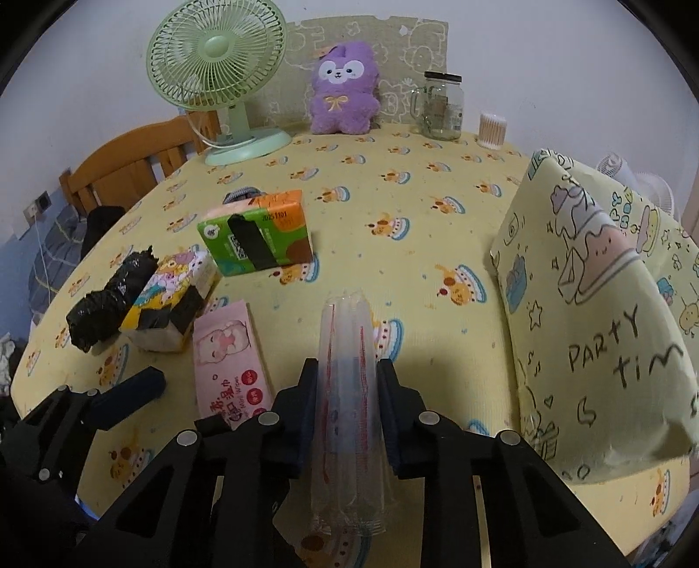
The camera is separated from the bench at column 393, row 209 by 24 cm.
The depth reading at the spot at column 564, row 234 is 8 cm.
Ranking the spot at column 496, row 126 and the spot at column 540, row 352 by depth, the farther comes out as the spot at column 496, row 126.
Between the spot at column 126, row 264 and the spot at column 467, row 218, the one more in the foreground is the spot at column 126, row 264.
